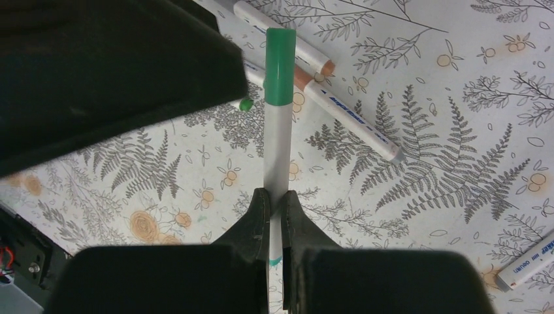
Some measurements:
(1) Jaw opening for the green cap at pixel (279, 37)?
Solution: 1.2 cm
(2) What's the physical length of the green cap at pixel (279, 37)?
Solution: 3.0 cm
(3) The green cap at pixel (279, 37) from the white pen barrel at pixel (308, 55), distance?
Solution: 11.0 cm
(4) For this image, determine the depth of the white pen barrel at pixel (308, 55).
Solution: 21.4 cm
